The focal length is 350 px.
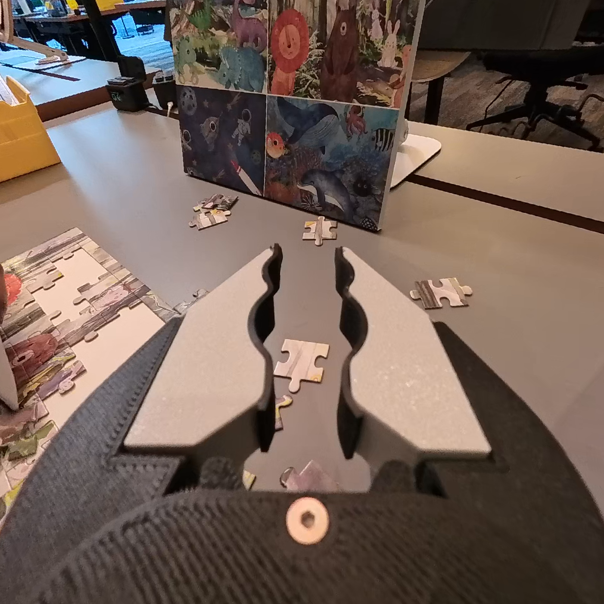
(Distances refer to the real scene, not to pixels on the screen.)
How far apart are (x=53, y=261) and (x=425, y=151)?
461 millimetres

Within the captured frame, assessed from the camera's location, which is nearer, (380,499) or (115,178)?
(380,499)

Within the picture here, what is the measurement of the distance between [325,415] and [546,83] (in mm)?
2216

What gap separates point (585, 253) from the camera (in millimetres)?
291

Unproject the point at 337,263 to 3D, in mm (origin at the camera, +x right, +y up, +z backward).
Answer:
(14, 16, -136)

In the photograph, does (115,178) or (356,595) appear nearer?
(356,595)

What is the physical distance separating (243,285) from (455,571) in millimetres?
82

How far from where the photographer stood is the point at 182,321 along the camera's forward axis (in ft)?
0.309

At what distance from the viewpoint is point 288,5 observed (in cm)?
30.1

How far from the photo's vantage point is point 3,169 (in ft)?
1.699

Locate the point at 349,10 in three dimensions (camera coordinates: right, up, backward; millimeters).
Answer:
(40, 244, -272)

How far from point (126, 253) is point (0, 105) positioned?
1.124 feet

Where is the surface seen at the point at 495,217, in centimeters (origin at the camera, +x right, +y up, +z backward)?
(19.4, 8.6, -33.9)

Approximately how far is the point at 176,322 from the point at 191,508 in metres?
0.050

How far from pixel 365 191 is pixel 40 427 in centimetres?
31.5

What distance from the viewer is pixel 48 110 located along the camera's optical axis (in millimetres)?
749

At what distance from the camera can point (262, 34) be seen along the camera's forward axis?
0.329m

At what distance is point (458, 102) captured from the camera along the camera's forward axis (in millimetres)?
2434

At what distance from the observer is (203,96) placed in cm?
40.5

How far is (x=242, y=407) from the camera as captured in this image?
0.236 feet
